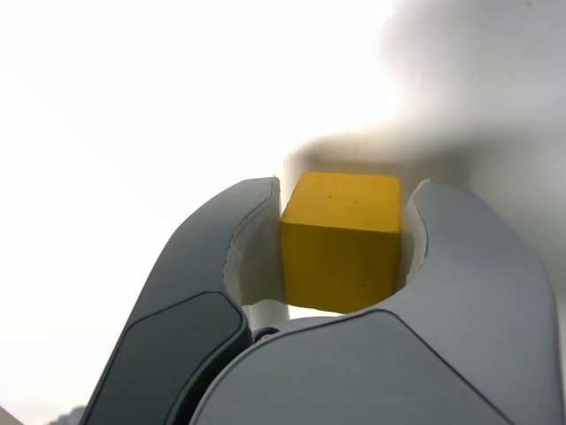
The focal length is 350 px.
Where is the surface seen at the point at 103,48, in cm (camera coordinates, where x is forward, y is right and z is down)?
(16.5, -8.5, -8.0)

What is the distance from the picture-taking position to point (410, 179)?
6.24 inches

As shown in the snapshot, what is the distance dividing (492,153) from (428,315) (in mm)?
112

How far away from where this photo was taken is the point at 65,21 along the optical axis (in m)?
0.164

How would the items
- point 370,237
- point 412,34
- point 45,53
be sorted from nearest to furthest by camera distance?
point 370,237
point 412,34
point 45,53

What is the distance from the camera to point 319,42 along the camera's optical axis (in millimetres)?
140

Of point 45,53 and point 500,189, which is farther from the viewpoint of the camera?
point 45,53

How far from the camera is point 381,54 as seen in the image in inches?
5.35

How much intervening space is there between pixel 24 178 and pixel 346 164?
0.692 feet

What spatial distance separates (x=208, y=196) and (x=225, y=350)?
0.452 feet

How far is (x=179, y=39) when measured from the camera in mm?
154

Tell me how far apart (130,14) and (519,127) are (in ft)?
0.566

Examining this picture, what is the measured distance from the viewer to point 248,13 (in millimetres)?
141

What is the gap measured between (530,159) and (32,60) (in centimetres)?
24.3

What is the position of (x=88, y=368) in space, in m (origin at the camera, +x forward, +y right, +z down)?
(0.341, -0.191, 0.155)

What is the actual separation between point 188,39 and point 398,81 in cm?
9.3

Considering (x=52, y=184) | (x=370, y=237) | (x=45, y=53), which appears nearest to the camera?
(x=370, y=237)

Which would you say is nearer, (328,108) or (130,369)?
(130,369)

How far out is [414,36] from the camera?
13.0cm

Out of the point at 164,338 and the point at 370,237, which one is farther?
the point at 370,237

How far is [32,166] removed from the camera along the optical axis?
0.219 m

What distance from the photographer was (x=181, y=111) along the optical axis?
17.2cm

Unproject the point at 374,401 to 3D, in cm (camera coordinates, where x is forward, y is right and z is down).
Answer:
(5.0, 1.4, 2.7)
